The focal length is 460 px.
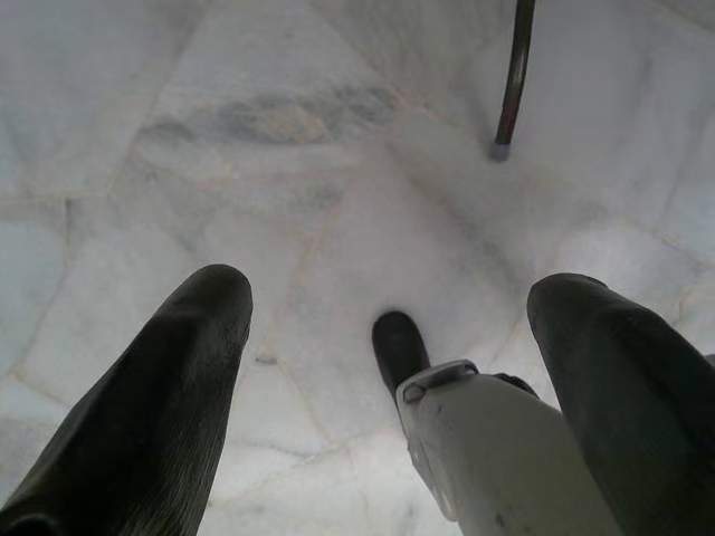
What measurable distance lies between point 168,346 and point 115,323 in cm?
63.7

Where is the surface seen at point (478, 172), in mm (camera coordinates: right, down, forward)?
(154, -128, 610)

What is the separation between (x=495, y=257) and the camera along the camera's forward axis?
60.9 centimetres

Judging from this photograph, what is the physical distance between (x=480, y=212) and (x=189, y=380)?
57.9 cm

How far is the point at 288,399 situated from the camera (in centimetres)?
61.3

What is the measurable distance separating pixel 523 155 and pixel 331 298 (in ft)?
1.049

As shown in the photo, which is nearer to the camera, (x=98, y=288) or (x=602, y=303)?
(x=602, y=303)

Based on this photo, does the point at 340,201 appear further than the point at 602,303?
Yes

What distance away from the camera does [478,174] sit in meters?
0.610

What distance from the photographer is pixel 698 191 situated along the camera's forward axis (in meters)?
0.610

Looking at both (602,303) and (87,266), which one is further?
(87,266)

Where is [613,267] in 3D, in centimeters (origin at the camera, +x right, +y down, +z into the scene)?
(33.4, -0.2, 60.8)

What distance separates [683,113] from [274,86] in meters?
0.551

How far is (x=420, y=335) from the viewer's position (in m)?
0.608

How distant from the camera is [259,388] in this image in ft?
2.018

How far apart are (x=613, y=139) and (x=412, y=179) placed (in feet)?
0.905

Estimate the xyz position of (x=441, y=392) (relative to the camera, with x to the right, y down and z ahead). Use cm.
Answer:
(4.7, 7.3, 27.1)

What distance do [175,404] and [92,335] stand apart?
0.662 m

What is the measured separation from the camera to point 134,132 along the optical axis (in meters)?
0.622

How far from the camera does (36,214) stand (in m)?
0.629

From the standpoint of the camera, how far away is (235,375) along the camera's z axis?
9.6 cm
